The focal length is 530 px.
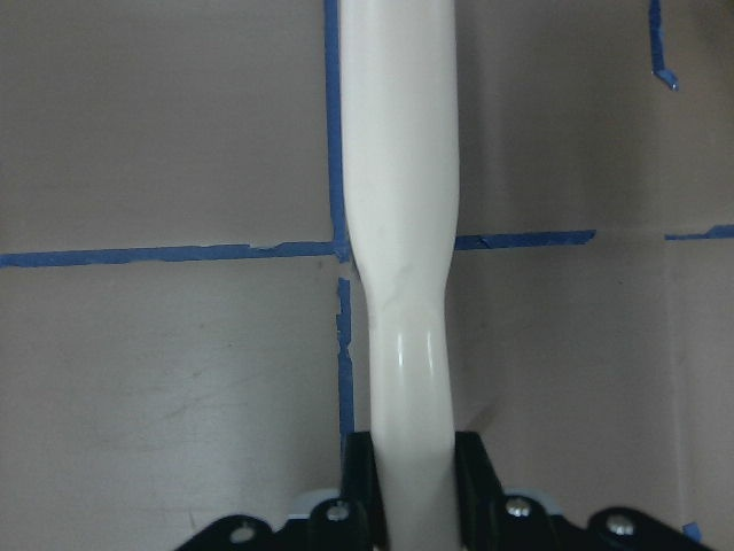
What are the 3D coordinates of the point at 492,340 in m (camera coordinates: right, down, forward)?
(0.087, 0.045, 0.379)

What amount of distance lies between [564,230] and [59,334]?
362mm

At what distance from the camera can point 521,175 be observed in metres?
0.388

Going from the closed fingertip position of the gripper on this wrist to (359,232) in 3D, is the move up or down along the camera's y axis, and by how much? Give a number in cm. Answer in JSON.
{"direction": "up", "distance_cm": 7.2}

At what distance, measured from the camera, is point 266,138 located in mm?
379

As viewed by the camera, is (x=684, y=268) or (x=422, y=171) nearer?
(x=422, y=171)

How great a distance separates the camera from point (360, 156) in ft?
0.562

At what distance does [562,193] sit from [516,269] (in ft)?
0.216

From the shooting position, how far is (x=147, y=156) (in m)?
0.373

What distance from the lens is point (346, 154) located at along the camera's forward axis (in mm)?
176

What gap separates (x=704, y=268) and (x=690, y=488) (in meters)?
0.159

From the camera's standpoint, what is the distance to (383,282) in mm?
167

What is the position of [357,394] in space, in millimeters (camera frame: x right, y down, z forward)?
(-9, 81, 371)

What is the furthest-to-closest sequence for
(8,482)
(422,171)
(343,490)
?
(8,482)
(422,171)
(343,490)

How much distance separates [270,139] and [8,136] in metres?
0.180

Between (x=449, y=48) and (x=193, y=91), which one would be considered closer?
(x=449, y=48)

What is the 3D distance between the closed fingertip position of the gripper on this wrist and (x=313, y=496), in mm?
228

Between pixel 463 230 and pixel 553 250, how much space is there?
0.067 metres

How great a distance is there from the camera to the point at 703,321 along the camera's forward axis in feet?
1.275

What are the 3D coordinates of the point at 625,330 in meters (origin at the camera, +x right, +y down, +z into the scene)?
(0.185, 0.038, 0.385)

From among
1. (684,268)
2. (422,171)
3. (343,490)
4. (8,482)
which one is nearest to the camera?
(343,490)

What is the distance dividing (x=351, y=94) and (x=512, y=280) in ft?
0.795

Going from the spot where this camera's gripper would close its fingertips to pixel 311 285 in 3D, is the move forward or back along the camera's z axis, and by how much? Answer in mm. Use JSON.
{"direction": "forward", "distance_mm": 213}

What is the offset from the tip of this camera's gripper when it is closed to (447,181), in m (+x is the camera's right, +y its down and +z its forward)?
(0.013, -0.088, 0.011)

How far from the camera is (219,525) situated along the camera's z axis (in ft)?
0.350

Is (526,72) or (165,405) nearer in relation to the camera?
(165,405)

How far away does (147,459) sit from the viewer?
14.16 inches
